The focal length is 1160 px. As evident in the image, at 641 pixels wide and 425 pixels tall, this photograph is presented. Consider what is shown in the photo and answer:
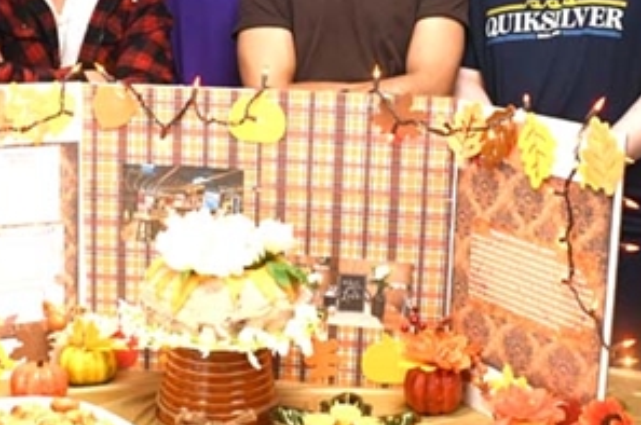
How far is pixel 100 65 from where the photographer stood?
2009 mm

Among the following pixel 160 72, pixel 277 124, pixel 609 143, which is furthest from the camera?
pixel 160 72

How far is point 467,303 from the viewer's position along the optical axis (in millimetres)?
1696

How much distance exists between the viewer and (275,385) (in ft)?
5.57

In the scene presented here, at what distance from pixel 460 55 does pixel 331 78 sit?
0.82 ft

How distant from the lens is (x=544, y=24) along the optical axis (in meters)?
2.17

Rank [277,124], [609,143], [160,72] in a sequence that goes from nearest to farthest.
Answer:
[609,143] → [277,124] → [160,72]

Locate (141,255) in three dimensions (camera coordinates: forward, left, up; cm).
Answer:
(176, 27, -6)

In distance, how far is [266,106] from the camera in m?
1.69

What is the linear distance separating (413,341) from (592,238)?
1.06 ft

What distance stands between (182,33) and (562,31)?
0.84m

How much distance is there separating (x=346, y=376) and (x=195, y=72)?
1021mm

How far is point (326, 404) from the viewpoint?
5.24 ft

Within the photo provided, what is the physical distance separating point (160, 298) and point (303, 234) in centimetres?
29

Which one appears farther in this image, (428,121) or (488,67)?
(488,67)

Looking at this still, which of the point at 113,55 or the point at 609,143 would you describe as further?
the point at 113,55

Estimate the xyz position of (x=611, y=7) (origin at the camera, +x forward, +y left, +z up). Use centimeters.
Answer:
(213, -54, 38)

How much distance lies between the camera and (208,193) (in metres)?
1.73

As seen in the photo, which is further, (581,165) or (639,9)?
(639,9)

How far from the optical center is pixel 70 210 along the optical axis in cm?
175

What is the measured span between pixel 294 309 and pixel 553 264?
347mm

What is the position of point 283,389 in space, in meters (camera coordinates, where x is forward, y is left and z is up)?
(1.72, 0.05, -0.26)

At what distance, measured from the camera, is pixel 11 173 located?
1.71m
